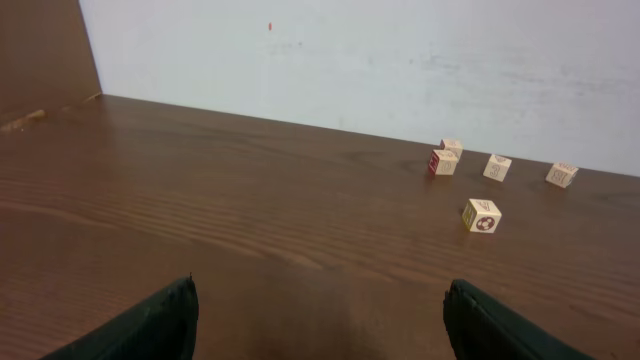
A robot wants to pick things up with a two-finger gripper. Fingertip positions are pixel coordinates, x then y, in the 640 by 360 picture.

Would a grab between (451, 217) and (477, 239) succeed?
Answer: No

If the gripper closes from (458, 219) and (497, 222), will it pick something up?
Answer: Yes

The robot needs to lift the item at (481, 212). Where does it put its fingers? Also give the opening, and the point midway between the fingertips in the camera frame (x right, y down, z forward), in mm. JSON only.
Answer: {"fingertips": [[460, 208], [499, 234]], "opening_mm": 58, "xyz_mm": [195, 50, 404]}

